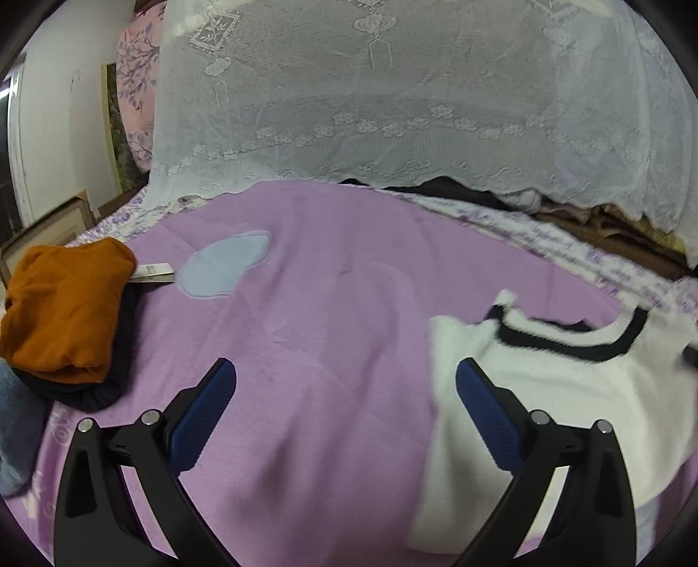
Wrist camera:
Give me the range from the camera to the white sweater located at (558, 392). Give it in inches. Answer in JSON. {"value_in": 7}
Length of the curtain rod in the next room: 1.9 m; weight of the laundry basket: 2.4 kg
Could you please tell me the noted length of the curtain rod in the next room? The curtain rod in the next room is noted as 1.9 m long.
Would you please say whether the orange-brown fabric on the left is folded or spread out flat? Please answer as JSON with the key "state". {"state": "folded"}
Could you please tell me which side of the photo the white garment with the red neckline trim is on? The white garment is on the right, but its neckline trim is black rather than red.
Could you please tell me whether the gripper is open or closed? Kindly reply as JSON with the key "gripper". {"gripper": "open"}
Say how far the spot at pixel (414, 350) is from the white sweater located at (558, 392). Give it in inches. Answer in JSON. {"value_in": 6}
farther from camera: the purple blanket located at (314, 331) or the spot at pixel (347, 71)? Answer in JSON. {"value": "spot at pixel (347, 71)"}
